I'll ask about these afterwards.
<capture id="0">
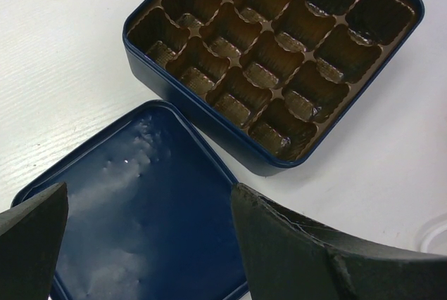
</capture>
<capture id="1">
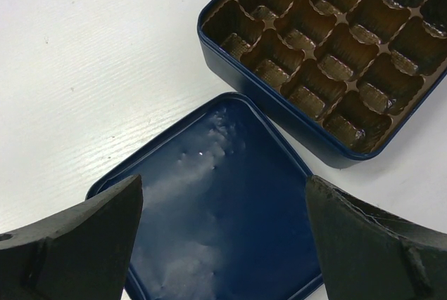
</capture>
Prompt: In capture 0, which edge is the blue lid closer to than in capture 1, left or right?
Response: left

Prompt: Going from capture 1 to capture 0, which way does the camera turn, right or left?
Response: right

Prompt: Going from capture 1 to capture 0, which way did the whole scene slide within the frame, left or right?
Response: left

